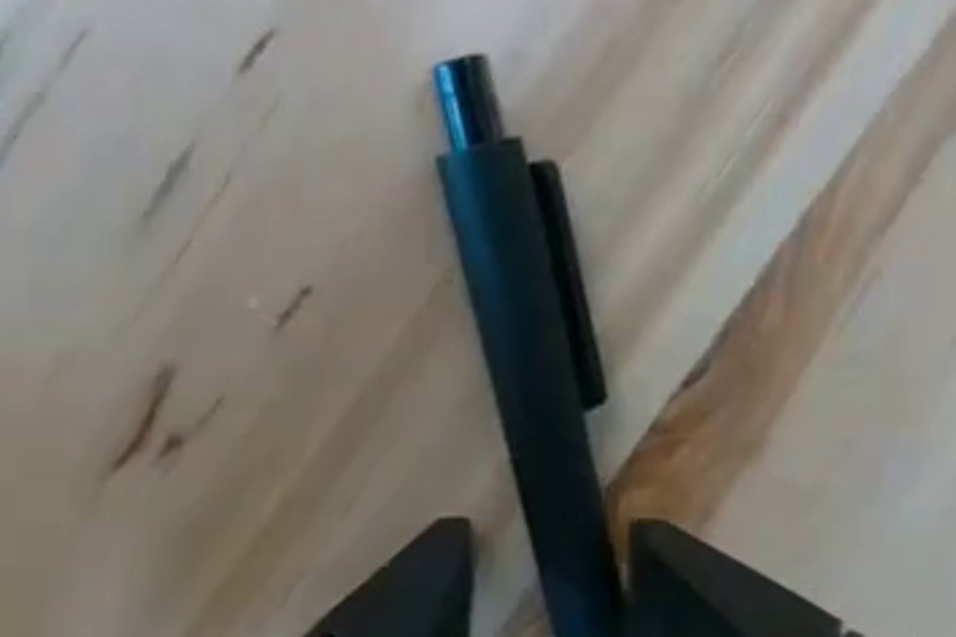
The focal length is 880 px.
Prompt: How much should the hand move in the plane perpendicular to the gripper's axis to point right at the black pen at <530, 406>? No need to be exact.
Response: left: 0.00 metres; up: 0.02 metres

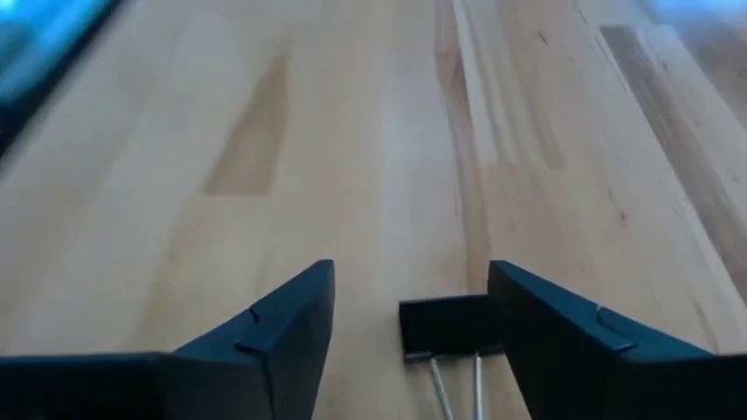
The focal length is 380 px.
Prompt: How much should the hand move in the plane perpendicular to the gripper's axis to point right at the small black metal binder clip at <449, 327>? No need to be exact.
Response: right: 0.01 metres; down: 0.02 metres

